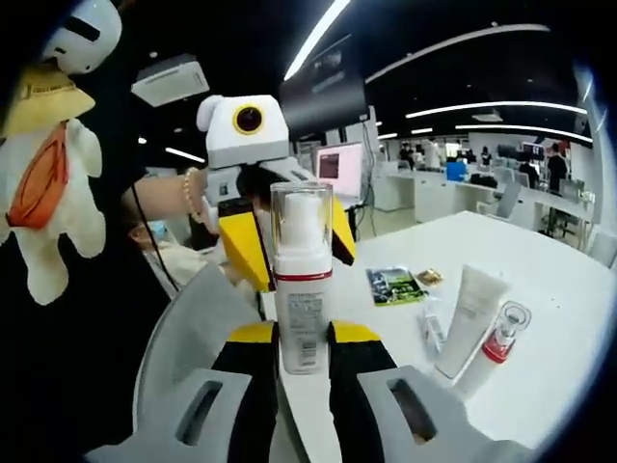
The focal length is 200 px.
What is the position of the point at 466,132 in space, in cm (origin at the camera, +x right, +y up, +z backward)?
(419.9, 262.2, -360.3)

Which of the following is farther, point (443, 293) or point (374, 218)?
point (374, 218)

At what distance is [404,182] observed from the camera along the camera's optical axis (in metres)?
3.460

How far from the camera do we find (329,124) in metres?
0.704

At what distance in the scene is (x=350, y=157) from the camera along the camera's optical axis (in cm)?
78.1

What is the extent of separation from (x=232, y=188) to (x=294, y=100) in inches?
37.12

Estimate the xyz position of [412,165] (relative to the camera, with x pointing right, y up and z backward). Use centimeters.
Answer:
(250.3, 158.4, -414.0)

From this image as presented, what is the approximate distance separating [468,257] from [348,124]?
0.598m

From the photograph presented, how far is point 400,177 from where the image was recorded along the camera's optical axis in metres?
3.127

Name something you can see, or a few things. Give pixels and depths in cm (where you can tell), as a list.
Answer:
- red band (496,349)
- white tube (469,318): 15.3 cm
- big white counter (540,289)

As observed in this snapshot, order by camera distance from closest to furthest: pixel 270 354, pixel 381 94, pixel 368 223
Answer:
pixel 270 354
pixel 368 223
pixel 381 94

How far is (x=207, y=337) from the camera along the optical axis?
249 millimetres

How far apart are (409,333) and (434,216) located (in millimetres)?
2720

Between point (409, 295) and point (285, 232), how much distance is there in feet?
1.407

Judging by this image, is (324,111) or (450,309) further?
(324,111)

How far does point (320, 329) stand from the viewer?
96 mm

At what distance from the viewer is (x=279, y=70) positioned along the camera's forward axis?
2.406 meters

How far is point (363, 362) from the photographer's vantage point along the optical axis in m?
0.067
